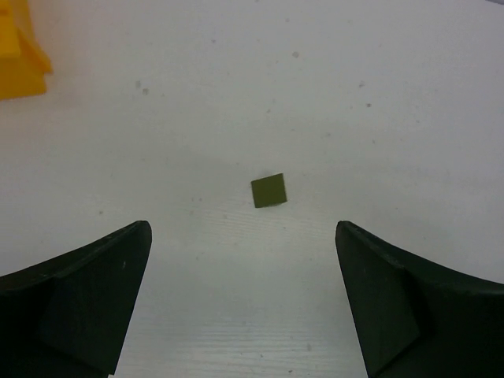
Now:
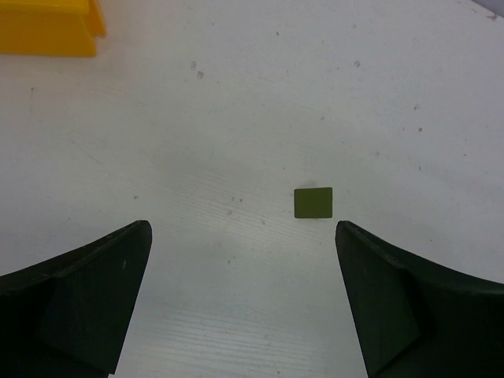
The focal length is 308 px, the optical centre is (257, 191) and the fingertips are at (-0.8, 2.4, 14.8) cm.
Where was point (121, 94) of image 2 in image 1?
[75, 121]
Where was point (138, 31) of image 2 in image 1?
[82, 62]
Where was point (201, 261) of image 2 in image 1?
[171, 262]
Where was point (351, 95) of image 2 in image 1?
[294, 85]
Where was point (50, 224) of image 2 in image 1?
[24, 250]
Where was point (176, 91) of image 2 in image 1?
[125, 110]
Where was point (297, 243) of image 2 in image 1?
[262, 231]
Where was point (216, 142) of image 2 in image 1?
[169, 150]
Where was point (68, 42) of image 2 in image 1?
[16, 85]
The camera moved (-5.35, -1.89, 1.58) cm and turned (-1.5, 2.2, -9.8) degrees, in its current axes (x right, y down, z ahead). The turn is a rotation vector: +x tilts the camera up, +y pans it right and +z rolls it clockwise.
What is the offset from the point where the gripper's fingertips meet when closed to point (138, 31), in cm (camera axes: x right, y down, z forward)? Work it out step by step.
Same point in image 1: (82, 62)
Lens distortion: small
With the camera's turn undone = (82, 62) rotated by (1.5, -2.2, 9.8) degrees = (90, 19)
Parallax in x = 90 − 138 = -48 px
Pixels from centre = 90 − 257 = -167 px
Depth = (focal length × move right − pixels from centre × move ahead) / parallax = (308 × (-5.35) − (-167) × 1.58) / (-48) = (-1647.8 − (-263.86)) / (-48) = -1383.94 / (-48) = 28.8 cm
Right of the camera ≈ -11.3 cm
Down from the camera ≈ -15.2 cm
From the fingertips = (right, down, depth) − fingertips = (-11.3, -15.2, 28.8) − (-0.8, 2.4, 14.8) = (-10.5, -17.6, 14.0) cm
Between the fingers? no
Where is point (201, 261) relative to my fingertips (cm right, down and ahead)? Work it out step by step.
Same point in image 1: (171, 262)
Lens distortion: small
With the camera's turn undone = (171, 262) rotated by (1.5, -2.2, 9.8) degrees = (148, 238)
Parallax in x = 148 − 201 = -53 px
Pixels from centre = 148 − 257 = -109 px
Depth = (focal length × move right − pixels from centre × move ahead) / parallax = (308 × (-5.35) − (-109) × 1.58) / (-53) = (-1647.8 − (-172.22)) / (-53) = -1475.58 / (-53) = 27.8 cm
Right of the camera = (x − centre x) × depth / focal length = (201 − 257) × 27.8 / 308 = -5.1 cm
Down from the camera = (y − centre y) × depth / focal length = (261 − 191) × 27.8 / 308 = 6.3 cm
From the fingertips = (right, down, depth) − fingertips = (-5.1, 6.3, 27.8) − (-0.8, 2.4, 14.8) = (-4.3, 3.9, 13.0) cm
Between the fingers? no
